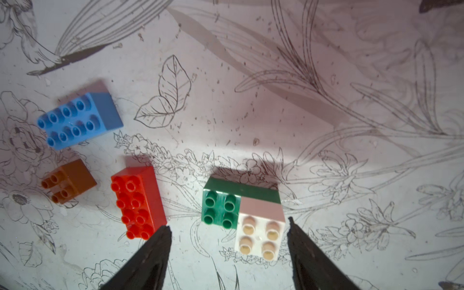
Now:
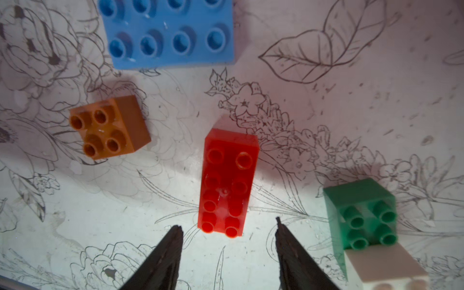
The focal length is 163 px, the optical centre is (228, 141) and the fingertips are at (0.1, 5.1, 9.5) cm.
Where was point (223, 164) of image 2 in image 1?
[120, 191]
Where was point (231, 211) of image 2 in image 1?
[138, 221]
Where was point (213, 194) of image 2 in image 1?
[125, 212]
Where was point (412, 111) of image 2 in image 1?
[235, 125]
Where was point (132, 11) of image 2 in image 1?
[51, 122]
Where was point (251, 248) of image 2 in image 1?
[184, 249]
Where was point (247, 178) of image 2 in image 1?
[138, 197]
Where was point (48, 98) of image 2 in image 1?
[39, 172]
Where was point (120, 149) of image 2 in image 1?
[70, 195]
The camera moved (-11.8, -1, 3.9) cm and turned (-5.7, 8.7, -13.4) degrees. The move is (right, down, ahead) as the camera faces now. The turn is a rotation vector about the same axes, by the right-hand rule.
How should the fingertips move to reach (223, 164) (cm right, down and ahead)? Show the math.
In image 1: (120, 191)
Lens distortion: small
Without the rotation = (120, 191) rotated by (5.7, -8.7, 13.4) degrees = (75, 147)
Disparity in x = 75 - 223 = -148 px
Pixels from centre = 75 - 228 = -153 px
Depth = (focal length · move right - pixels from centre · move ahead) / disparity = (163 · (-11.8) - (-153) · 3.9) / (-148) = (-1923.4 - (-596.7)) / (-148) = -1326.7 / (-148) = 9.0 cm
Right of the camera = (x - centre x) · depth / focal length = (223 - 228) · 9.0 / 163 = -0.3 cm
Down from the camera = (y - centre y) · depth / focal length = (164 - 141) · 9.0 / 163 = 1.3 cm
From the fingertips = (right, down, depth) - fingertips = (-0.3, 1.3, 9.0) - (0.1, 5.1, 9.5) = (-0.4, -3.8, -0.5) cm
If I closed now, would that point be between the fingertips? no
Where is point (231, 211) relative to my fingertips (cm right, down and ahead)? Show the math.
In image 1: (138, 221)
Lens distortion: small
Without the rotation = (138, 221) rotated by (5.7, -8.7, 13.4) degrees = (91, 182)
Disparity in x = 91 - 231 = -140 px
Pixels from centre = 91 - 228 = -137 px
Depth = (focal length · move right - pixels from centre · move ahead) / disparity = (163 · (-11.8) - (-137) · 3.9) / (-140) = (-1923.4 - (-534.3)) / (-140) = -1389.1 / (-140) = 9.9 cm
Right of the camera ≈ 0.2 cm
Down from the camera ≈ 4.0 cm
From the fingertips = (right, down, depth) - fingertips = (0.2, 4.0, 9.9) - (0.1, 5.1, 9.5) = (0.1, -1.1, 0.4) cm
If I closed now, would that point be between the fingertips? maybe
